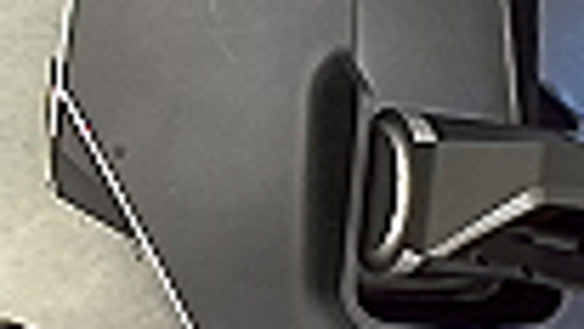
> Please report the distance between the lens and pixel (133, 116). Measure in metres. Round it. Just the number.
0.39
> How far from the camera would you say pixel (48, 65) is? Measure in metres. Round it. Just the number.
0.65
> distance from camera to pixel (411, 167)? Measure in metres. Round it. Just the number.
0.35
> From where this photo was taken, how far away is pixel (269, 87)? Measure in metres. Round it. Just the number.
0.42
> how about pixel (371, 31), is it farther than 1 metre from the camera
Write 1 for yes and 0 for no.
0
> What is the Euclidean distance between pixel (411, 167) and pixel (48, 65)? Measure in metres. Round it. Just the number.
0.51
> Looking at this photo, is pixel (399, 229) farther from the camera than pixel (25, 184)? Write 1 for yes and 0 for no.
0
